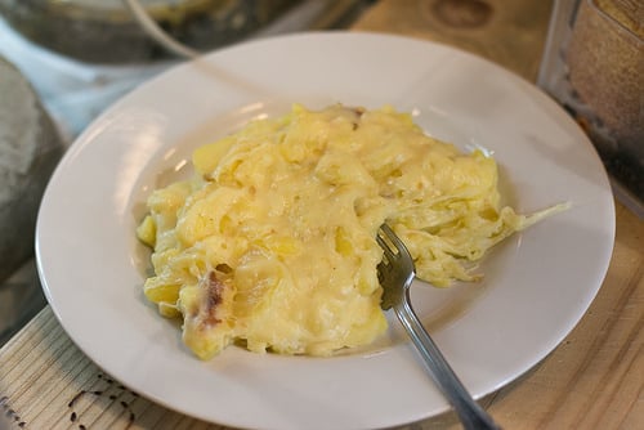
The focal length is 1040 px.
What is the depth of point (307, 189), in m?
0.461
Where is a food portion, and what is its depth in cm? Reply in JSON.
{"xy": [314, 229], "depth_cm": 44.4}
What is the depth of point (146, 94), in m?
0.535
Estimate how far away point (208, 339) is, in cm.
41.2
